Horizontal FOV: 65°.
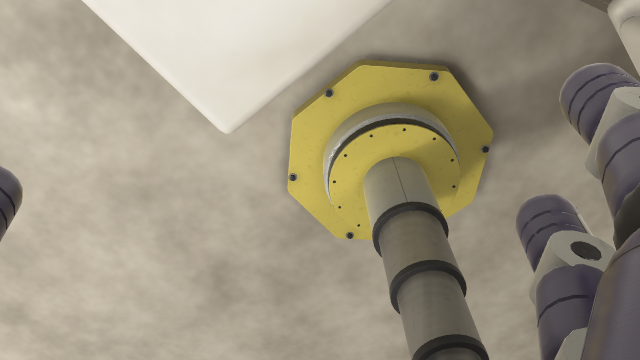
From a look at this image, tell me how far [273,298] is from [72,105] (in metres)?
0.89

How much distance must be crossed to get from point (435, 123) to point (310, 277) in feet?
2.34

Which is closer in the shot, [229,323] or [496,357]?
[229,323]

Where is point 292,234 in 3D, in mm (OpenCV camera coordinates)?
(-88, 174, 1624)

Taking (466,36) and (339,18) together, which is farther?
(466,36)

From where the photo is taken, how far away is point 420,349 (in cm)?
84.3

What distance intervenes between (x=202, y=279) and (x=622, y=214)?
5.541 feet

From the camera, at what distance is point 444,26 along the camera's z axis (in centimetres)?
129.3

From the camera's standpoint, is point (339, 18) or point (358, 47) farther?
point (358, 47)

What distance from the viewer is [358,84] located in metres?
1.32

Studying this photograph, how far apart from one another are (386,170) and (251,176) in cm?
44.3

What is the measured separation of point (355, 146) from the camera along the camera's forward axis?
1.28m

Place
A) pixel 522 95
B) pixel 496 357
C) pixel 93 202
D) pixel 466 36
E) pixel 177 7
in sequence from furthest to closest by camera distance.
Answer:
pixel 496 357 → pixel 93 202 → pixel 522 95 → pixel 466 36 → pixel 177 7

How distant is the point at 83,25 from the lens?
1256mm

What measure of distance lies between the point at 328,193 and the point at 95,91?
679mm

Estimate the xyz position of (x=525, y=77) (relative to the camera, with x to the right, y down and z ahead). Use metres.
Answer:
(0.556, -0.278, 1.374)

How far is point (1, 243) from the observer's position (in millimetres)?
1597

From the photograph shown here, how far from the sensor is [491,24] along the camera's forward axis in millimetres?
1295

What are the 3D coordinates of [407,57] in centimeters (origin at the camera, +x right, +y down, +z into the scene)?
(23.0, -32.1, 133.2)

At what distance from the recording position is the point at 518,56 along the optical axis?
134.2 centimetres

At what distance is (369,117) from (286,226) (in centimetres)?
49.4

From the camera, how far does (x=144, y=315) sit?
178.7cm

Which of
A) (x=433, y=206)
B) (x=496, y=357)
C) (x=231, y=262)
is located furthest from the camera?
(x=496, y=357)
